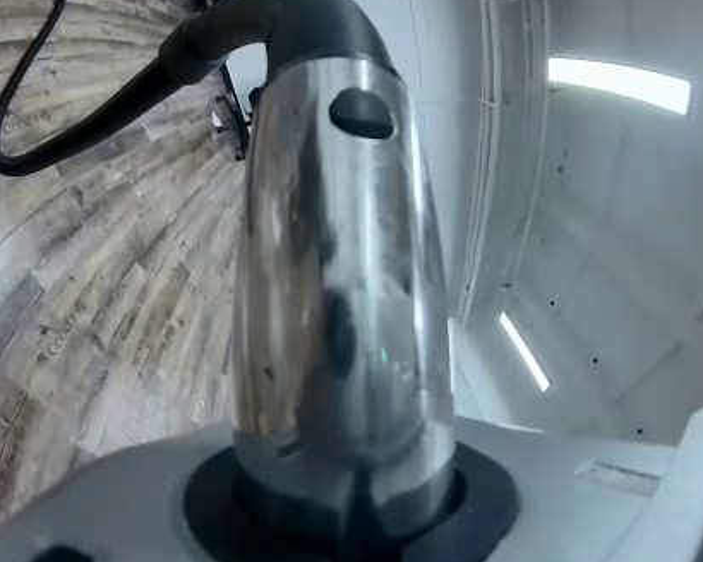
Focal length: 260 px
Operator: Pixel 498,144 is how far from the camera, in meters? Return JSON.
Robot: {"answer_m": 2.500}
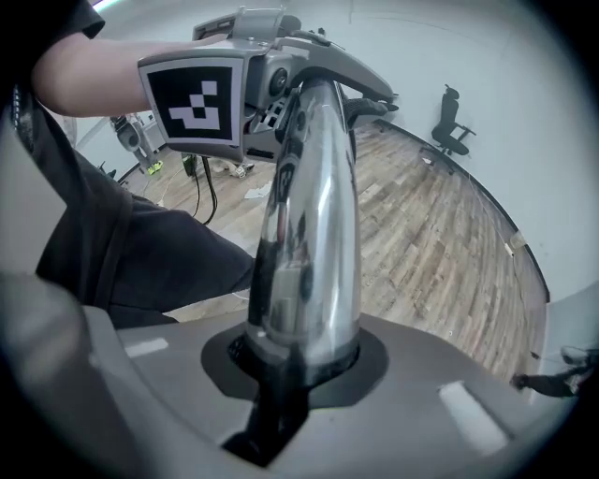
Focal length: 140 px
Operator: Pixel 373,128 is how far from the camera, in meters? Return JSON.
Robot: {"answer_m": 2.000}
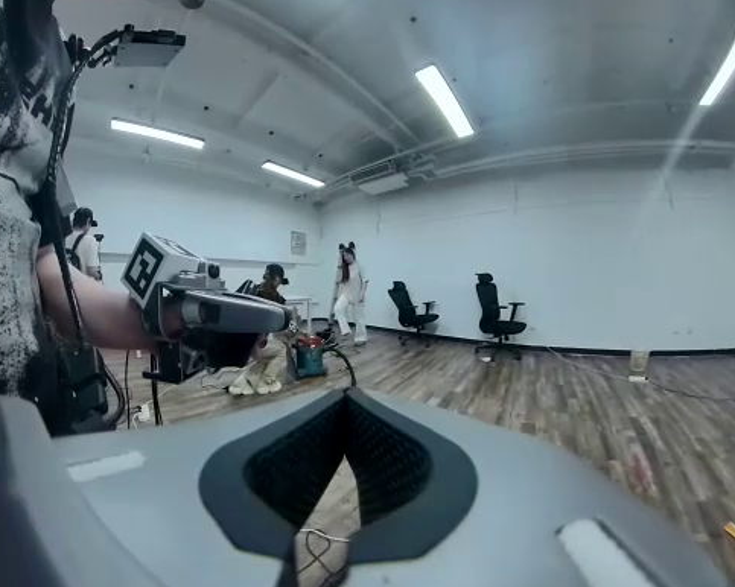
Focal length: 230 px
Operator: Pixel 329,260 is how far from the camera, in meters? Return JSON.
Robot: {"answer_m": 5.398}
